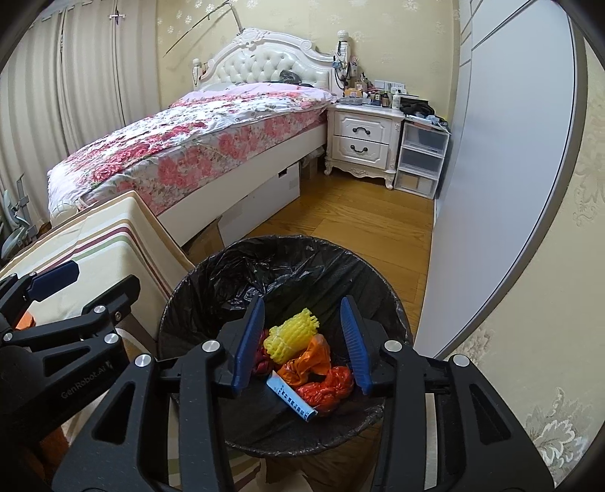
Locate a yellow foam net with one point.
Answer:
[291,333]

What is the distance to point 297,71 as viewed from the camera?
5.408ft

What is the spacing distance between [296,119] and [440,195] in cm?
109.5

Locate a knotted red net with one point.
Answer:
(329, 390)

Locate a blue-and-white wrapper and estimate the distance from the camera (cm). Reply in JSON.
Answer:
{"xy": [289, 399], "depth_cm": 23.1}

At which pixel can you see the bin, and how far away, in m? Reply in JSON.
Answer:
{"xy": [382, 302], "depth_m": 0.258}

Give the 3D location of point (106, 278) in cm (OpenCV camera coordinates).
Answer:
(-20.3, 3.5, 17.4)

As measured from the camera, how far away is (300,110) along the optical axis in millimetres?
1182

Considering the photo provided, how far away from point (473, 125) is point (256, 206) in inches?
43.59

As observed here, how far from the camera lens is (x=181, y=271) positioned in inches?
16.23

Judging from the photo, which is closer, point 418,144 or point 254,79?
point 418,144

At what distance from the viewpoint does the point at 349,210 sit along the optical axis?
140.9 cm

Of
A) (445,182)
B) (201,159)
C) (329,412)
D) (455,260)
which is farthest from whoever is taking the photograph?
(445,182)

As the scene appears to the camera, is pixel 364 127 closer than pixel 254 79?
Yes

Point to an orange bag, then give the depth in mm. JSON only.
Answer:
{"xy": [310, 359], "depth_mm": 255}

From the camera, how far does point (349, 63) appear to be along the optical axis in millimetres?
1450

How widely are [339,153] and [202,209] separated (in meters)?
1.14

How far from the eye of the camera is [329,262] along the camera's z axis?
0.31 metres

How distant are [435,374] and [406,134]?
166.4 cm

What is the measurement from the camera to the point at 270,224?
51.62 inches

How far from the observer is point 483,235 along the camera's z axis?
1.364ft

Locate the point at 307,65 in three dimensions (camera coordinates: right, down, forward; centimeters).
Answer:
(3.8, -155.5, 159.7)
